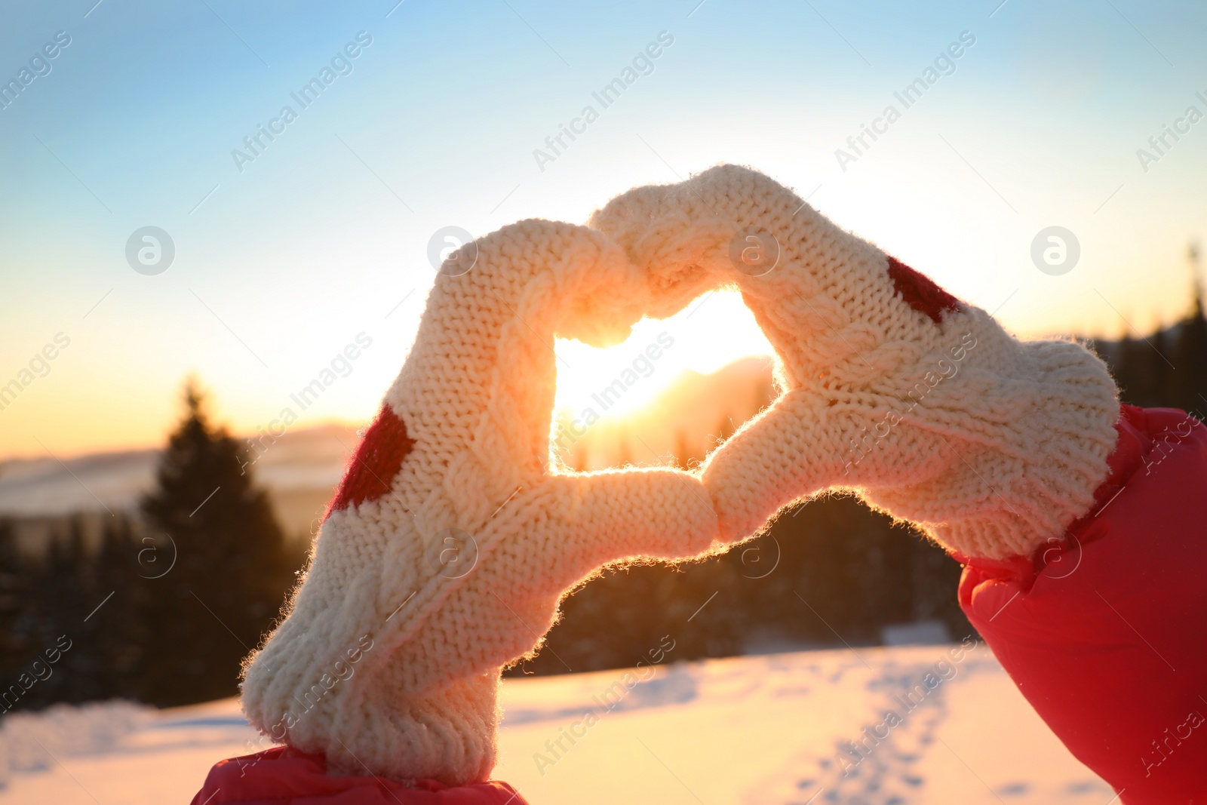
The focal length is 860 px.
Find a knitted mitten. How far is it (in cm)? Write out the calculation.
Location: (465, 515)
Edges: (339, 772), (605, 241)
Apparent size = √((605 − 339)² + (772 − 241)²) = 594 px
Physical size ≈ 21.8 cm
Distance from the camera = focal length × physical size / apparent size = 860 × 21.8 / 594 = 31.6 cm
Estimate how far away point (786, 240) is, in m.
0.342
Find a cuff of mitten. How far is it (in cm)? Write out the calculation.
Location: (401, 729)
Edges: (290, 729), (495, 732)
Apparent size = √((495 − 290)² + (732 − 729)²) = 205 px
Physical size ≈ 7.5 cm
Distance from the camera = focal length × physical size / apparent size = 860 × 7.5 / 205 = 31.5 cm
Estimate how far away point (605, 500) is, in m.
0.317
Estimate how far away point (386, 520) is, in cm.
31.7
